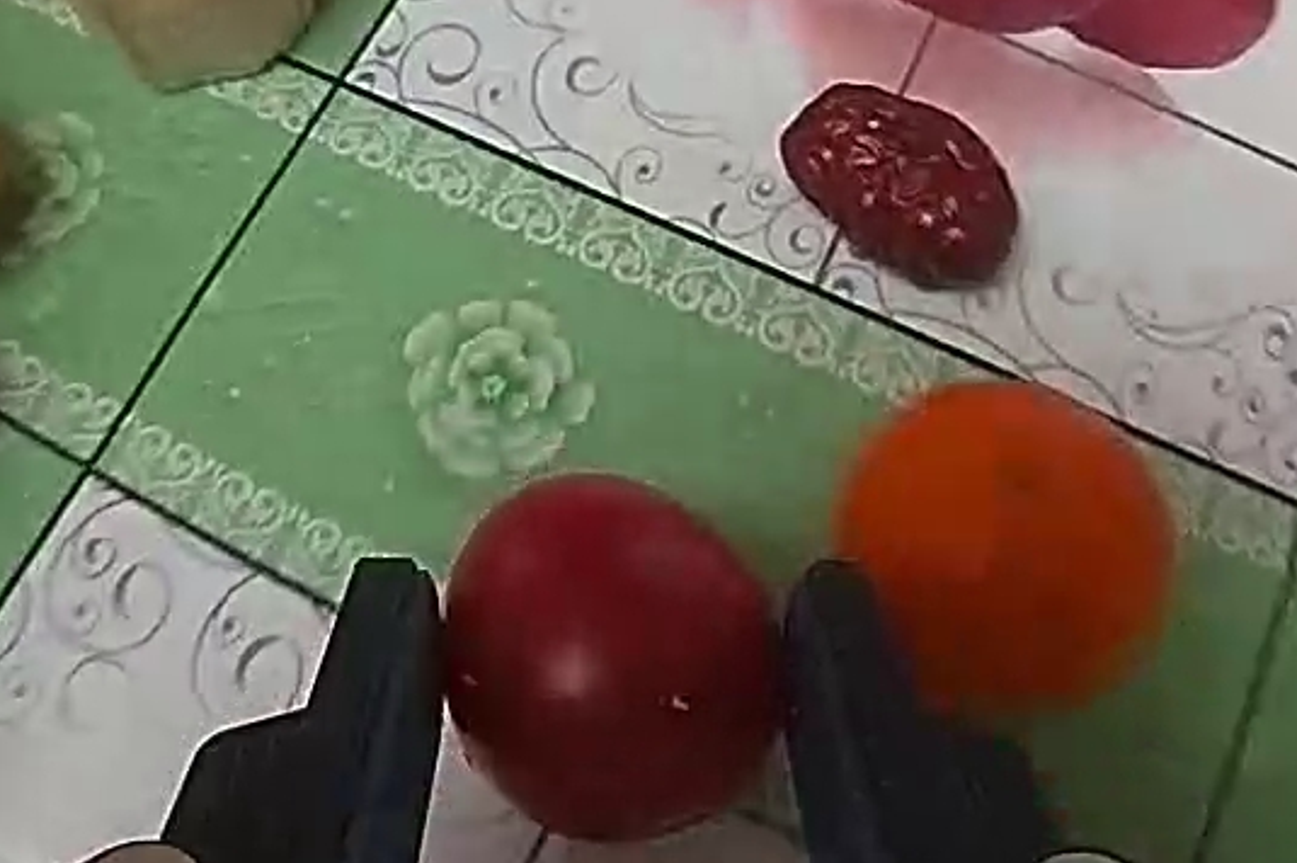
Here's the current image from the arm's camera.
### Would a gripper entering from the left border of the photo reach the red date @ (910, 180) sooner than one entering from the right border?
no

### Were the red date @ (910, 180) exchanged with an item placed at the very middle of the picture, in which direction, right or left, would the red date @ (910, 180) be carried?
left

